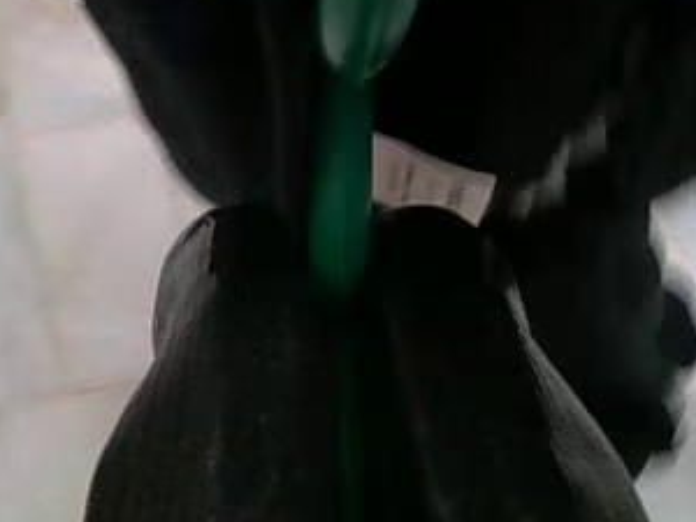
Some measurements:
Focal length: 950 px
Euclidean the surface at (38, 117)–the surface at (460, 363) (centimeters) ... 90.6
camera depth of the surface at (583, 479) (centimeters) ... 6.3
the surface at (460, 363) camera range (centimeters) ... 6.8
